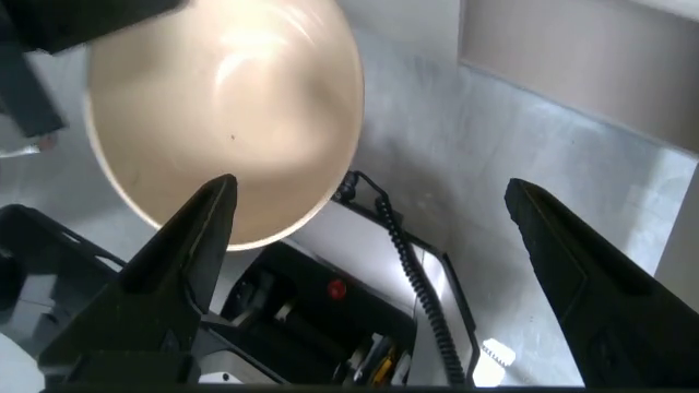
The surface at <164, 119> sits 20 centimeters from the camera.
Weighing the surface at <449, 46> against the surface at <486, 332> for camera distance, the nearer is the surface at <449, 46>.
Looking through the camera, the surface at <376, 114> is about 75 centimeters away.
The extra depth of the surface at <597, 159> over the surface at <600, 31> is 14 centimeters.
